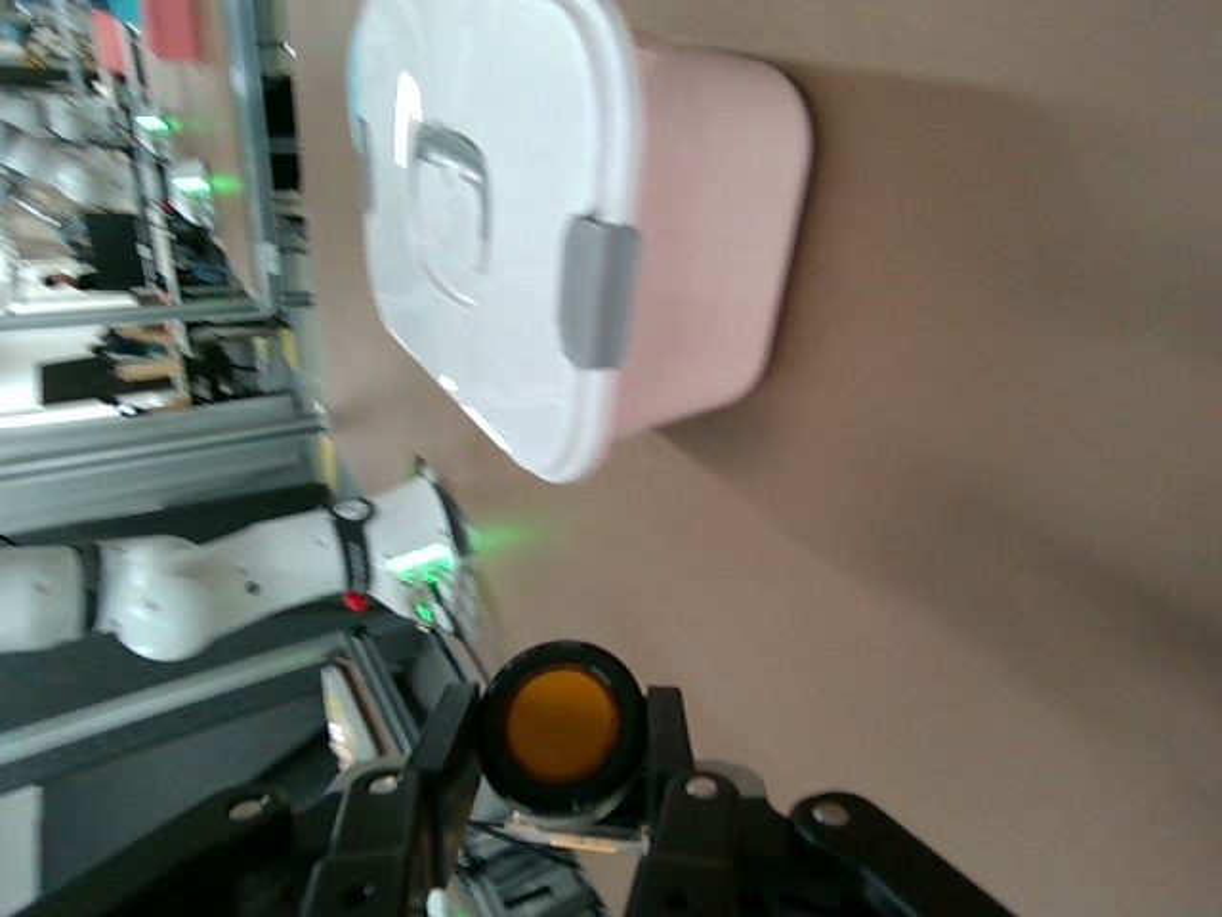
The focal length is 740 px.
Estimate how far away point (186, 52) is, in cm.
200.1
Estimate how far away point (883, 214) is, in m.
0.36
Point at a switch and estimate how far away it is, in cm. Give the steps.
Location: (560, 721)
Edges: (562, 640), (562, 820)
Size in pixels = 820 - 640 = 180 px
Real size ~ 3.3 cm
Depth = focal length * real size / size in pixels = 740 * 3.3 / 180 = 13.6 cm
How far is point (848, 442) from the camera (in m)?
0.41
